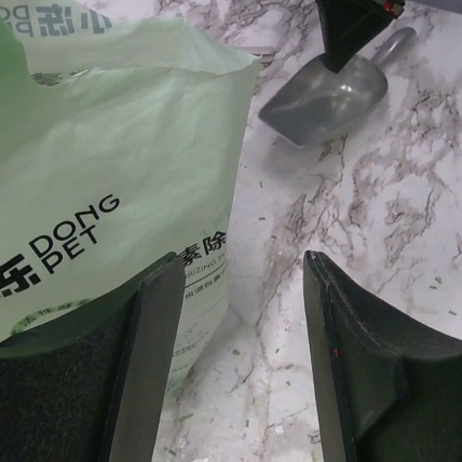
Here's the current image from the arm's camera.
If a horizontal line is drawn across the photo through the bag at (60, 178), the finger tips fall below it.
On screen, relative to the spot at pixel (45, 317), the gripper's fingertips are higher.
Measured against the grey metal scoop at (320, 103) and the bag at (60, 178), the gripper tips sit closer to the bag.
